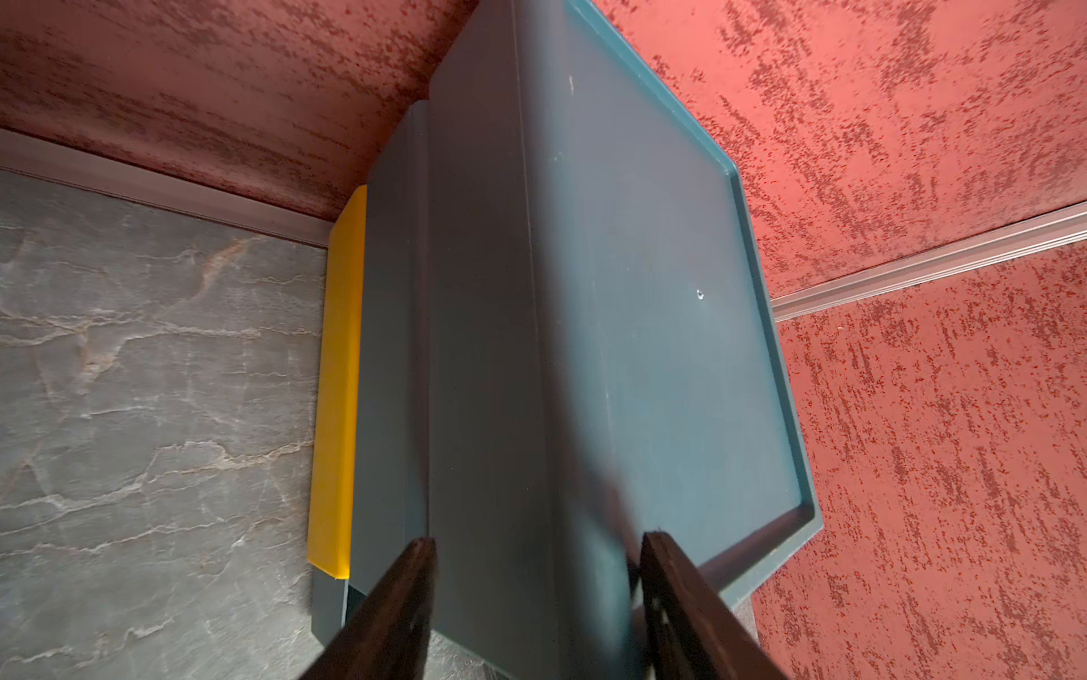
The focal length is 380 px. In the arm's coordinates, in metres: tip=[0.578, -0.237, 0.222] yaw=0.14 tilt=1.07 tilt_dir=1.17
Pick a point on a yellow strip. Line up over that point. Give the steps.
Yellow strip: at (337, 388)
Where the gripper would land: (539, 553)
Gap right in the picture ≈ -0.014 m
Gap up in the picture ≈ 0.065 m
Picture right, in the arm's axes = (cos(yaw), sin(yaw)) = (cos(0.14), sin(0.14)) = (0.990, 0.140)
Picture up, in the arm's axes = (-sin(yaw), cos(yaw)) = (-0.140, 0.990)
Move = gap right · picture right + gap up · picture up = -0.014 · (0.990, 0.140) + 0.065 · (-0.140, 0.990) = (-0.023, 0.062) m
New position = tip + move = (0.578, -0.237) + (-0.023, 0.062) = (0.555, -0.175) m
Distance to move = √((-0.023)² + 0.062²) = 0.066 m
Already lined up (within 0.02 m)? 0.066 ≥ 0.02, so no
